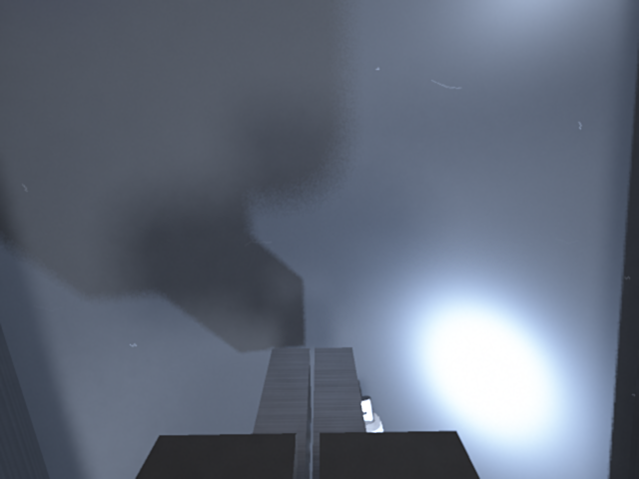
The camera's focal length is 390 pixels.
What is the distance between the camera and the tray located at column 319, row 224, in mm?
93 millimetres
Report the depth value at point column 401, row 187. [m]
0.093 metres
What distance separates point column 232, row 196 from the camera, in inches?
3.5 inches
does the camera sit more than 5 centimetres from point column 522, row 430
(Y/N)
Y
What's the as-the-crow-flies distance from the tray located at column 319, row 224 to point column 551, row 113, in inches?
2.4 inches
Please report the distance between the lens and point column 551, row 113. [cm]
9.2 centimetres
